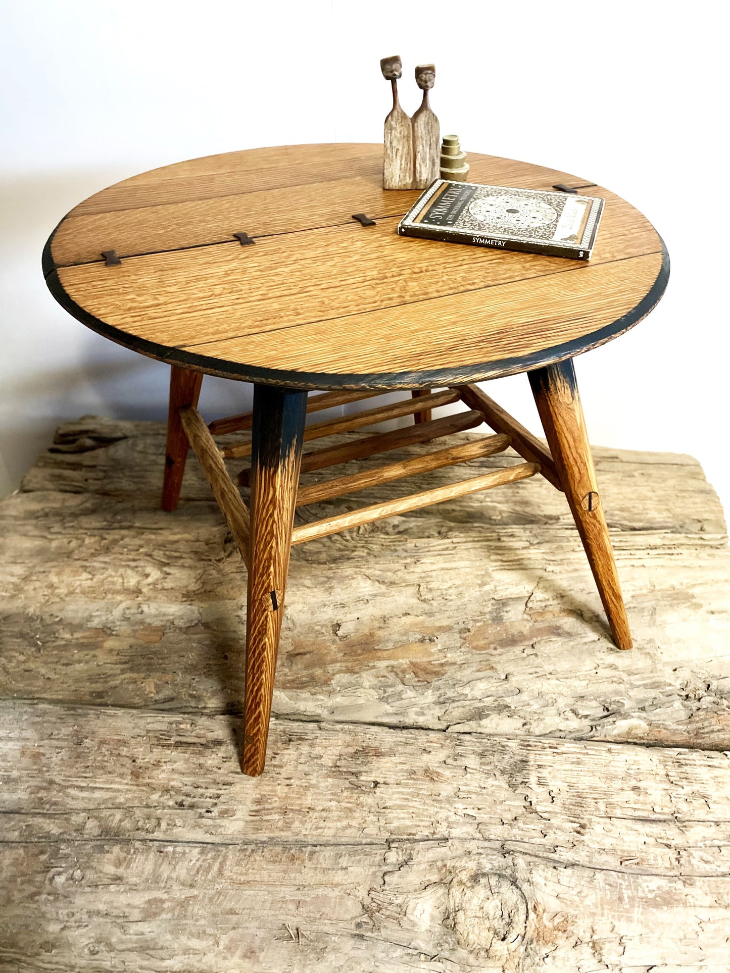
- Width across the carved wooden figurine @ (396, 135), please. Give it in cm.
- 2.8 centimetres wide.
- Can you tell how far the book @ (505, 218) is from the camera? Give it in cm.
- About 111.0 centimetres from the camera.
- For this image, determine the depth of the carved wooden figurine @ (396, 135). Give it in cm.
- That's 117.2 centimetres.
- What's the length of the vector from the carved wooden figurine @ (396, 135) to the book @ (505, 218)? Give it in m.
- That's roughly 0.157 metres.
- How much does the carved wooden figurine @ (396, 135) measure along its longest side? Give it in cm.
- I'd put the carved wooden figurine @ (396, 135) at 13.6 centimetres.
